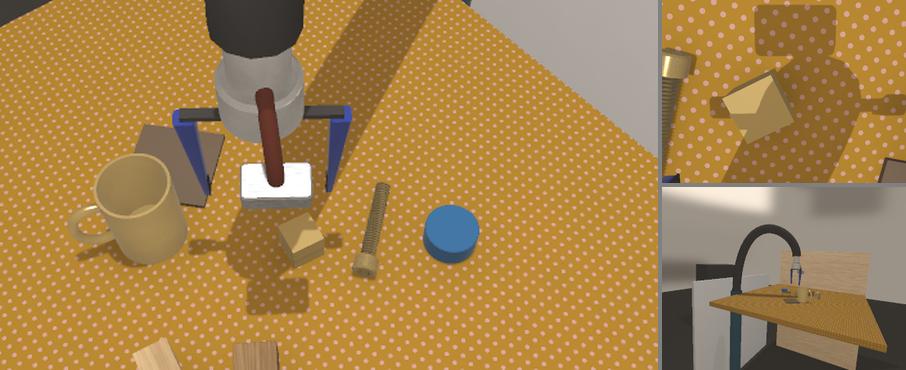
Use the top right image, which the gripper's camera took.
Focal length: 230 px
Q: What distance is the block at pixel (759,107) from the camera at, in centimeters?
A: 15.0 centimeters
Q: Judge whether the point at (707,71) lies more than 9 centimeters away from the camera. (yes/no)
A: Yes
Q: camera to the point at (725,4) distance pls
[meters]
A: 0.170 meters
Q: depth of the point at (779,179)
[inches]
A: 7.8 inches
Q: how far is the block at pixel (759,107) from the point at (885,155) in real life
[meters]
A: 0.121 meters
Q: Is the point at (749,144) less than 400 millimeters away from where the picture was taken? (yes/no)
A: Yes
